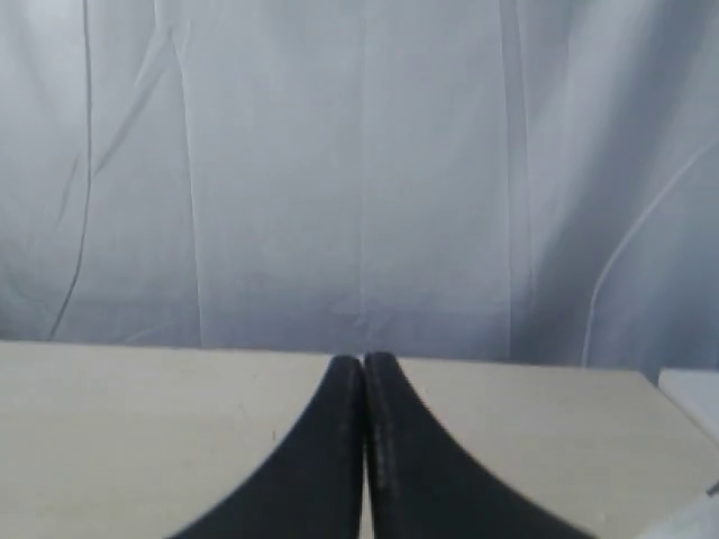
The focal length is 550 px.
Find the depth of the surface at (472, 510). ~0.06 metres.
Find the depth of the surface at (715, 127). ~0.72 metres.
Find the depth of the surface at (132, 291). ~0.81 metres.
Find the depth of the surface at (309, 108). ~0.73 metres.
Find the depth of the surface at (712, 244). ~0.77 metres.
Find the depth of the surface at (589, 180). ~0.75 metres.
